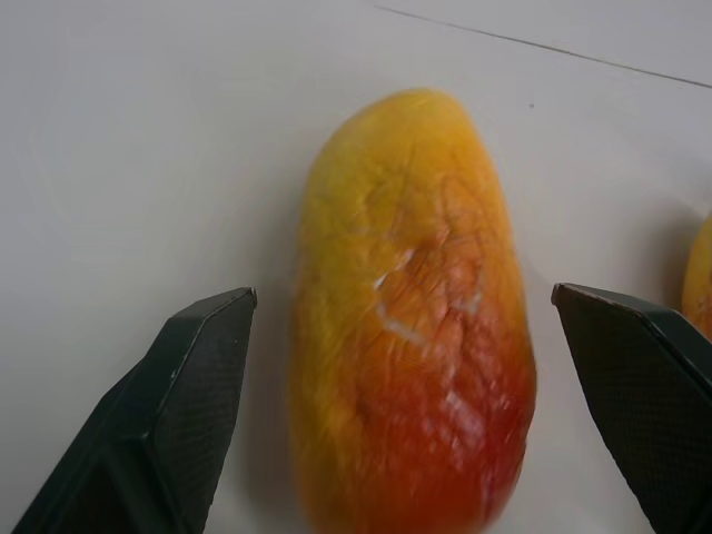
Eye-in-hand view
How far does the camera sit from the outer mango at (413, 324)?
7.5 cm
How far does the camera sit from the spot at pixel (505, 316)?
8.1 cm
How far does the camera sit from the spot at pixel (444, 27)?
18.5 cm
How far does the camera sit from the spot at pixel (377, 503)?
6.9 cm
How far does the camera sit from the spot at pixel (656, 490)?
6.7 cm
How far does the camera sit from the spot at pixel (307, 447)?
7.3 cm
